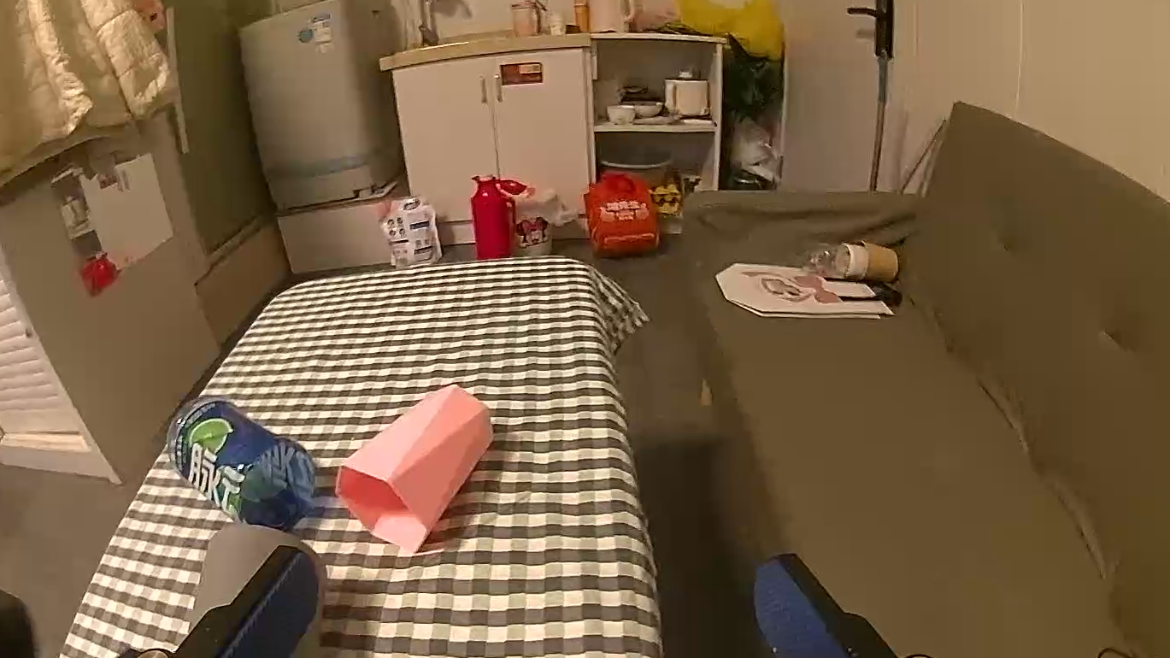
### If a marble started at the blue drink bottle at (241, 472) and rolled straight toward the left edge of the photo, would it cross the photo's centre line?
no

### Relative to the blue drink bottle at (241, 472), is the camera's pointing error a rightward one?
yes

